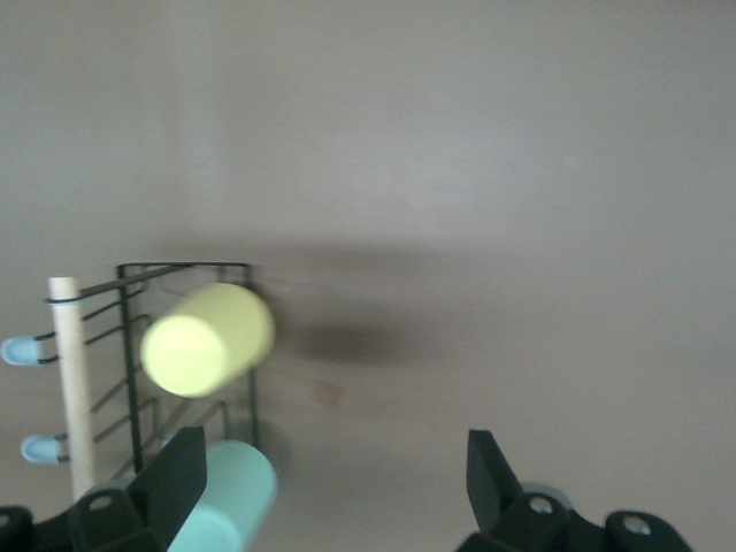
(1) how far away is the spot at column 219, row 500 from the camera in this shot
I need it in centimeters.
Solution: about 33.3 cm
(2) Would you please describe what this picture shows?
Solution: A dark wire rack holding a yellow cup and a light blue cup stands on a plain pale surface, with two black gripper fingers at the bottom of the view.
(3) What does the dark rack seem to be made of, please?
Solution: The dark rack seems to be made of metal wire.
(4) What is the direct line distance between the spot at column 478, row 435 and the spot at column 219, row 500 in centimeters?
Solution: about 27.1 cm
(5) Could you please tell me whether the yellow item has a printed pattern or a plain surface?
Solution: The yellow item has a plain surface with no visible printed pattern.
